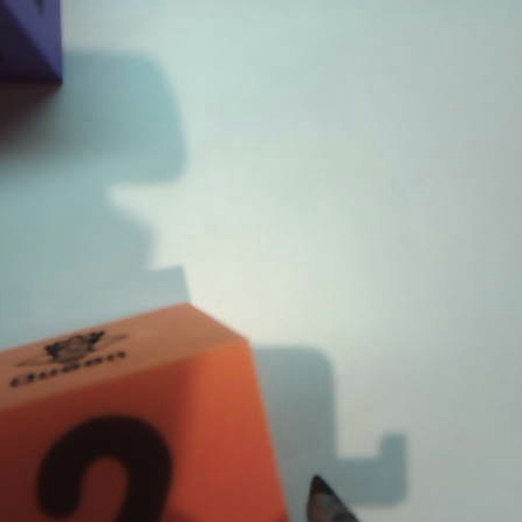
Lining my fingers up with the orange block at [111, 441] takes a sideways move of 2 millimetres to the left.
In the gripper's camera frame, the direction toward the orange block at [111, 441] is up.
